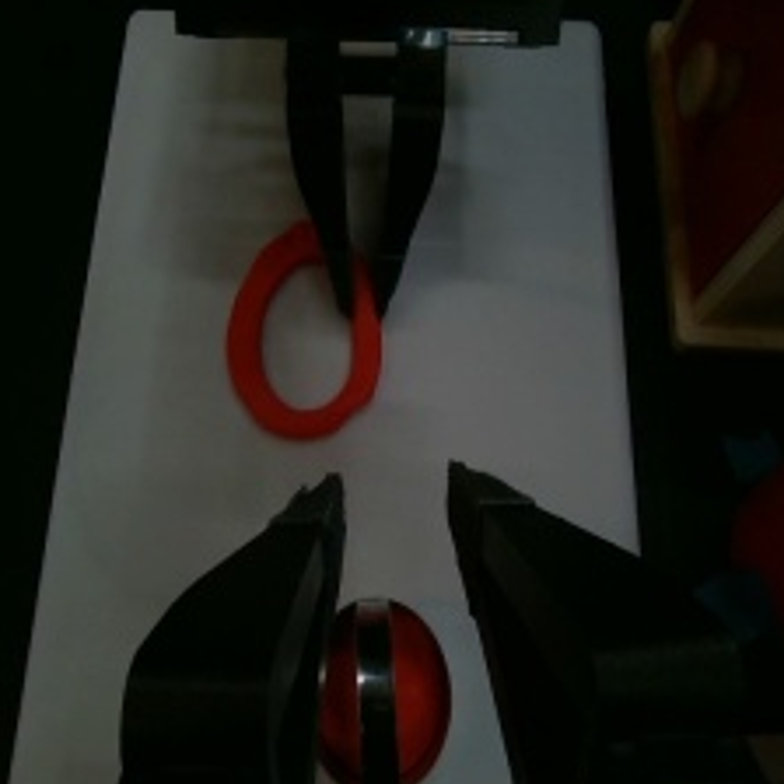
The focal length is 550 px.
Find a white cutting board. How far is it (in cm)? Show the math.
Position in the image: (502, 327)
Edge pixels: (67, 416), (630, 503)
Span in pixels = √((630 - 67)² + (503 - 416)²) = 570 px
Physical span ≈ 24.8 cm
Depth = focal length × physical span / span in pixels = 550 × 24.8 / 570 = 23.9 cm
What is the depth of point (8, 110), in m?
0.277
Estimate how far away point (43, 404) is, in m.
0.245
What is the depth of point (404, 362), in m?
0.246
